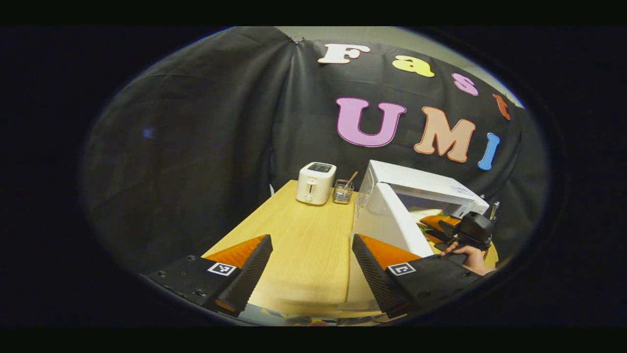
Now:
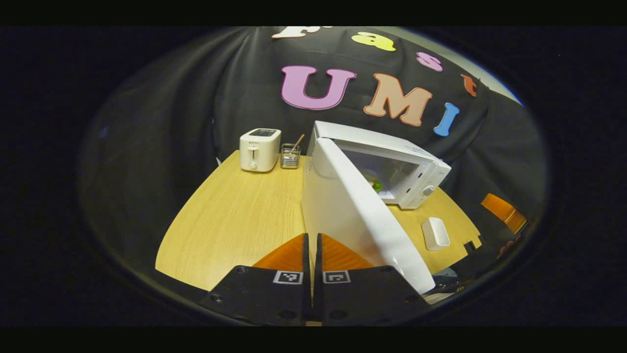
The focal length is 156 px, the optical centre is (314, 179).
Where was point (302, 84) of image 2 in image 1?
[357, 119]
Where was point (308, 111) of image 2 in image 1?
[363, 147]
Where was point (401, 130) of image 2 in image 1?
[448, 167]
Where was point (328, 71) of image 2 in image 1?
[380, 105]
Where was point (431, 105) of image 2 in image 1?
[475, 137]
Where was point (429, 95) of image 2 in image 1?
[473, 127]
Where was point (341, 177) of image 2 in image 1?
[393, 221]
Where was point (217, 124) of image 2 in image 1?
[275, 152]
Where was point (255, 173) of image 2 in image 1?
[309, 205]
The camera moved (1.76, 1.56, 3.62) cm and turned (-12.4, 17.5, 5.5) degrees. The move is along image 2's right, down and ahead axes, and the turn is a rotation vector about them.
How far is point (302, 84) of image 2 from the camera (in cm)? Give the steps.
Match in image 1: (357, 119)
Lens distortion: too large to triangulate
Depth by eye ≈ 55.1 cm
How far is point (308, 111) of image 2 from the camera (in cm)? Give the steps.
Match in image 1: (363, 147)
Lens distortion: too large to triangulate
Depth by eye ≈ 63.0 cm
